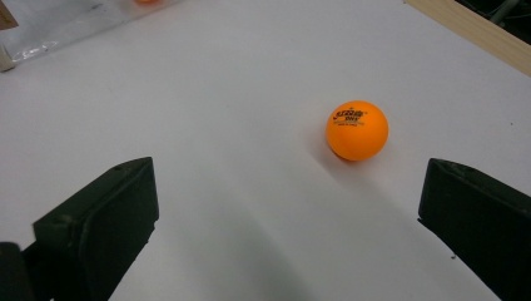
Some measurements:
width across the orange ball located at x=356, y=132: 4cm
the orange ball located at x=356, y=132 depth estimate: 16cm
